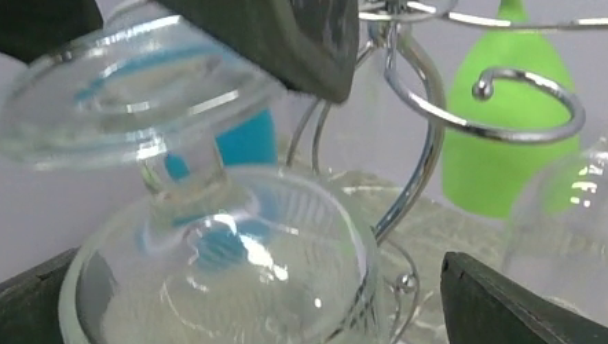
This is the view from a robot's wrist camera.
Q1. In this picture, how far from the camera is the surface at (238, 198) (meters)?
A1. Estimated at 0.120 meters.

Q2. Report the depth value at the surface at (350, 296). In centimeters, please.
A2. Roughly 11.5 centimeters from the viewpoint.

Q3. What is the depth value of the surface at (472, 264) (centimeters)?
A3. It's 13.0 centimeters away.

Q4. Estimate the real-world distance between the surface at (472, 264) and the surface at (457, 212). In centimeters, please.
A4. Around 52.6 centimeters, point to point.

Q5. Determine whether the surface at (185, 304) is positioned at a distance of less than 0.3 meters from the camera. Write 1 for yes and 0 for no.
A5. 1

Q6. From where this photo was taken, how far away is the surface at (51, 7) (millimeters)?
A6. About 114 millimeters.

